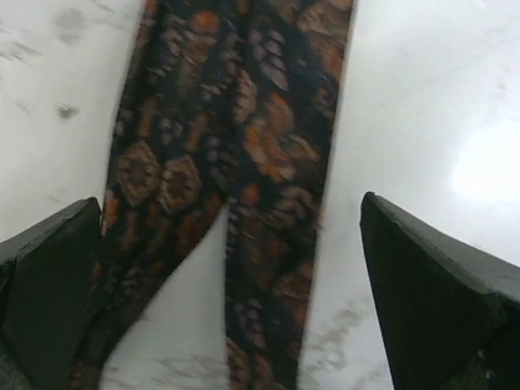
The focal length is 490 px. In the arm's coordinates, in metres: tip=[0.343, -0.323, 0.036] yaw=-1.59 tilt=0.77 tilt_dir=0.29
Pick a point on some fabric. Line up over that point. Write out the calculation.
Fabric: at (225, 117)
Spot straight below the gripper: (242, 196)
Offset right in the picture ≈ -0.007 m
Offset up in the picture ≈ 0.025 m
Picture right, in the arm's axes = (cos(yaw), sin(yaw)) = (cos(-1.59), sin(-1.59)) = (-0.019, -1.000)
Picture up, in the arm's axes = (-sin(yaw), cos(yaw)) = (1.000, -0.019)
Move = offset right × picture right + offset up × picture up = -0.007 × (-0.019, -1.000) + 0.025 × (1.000, -0.019) = (0.025, 0.007) m
Goal = tip + move = (0.343, -0.323) + (0.025, 0.007) = (0.368, -0.316) m
Distance to move = √(0.025² + 0.007²) = 0.026 m
Already lined up (within 0.02 m)? 0.026 ≥ 0.02, so no
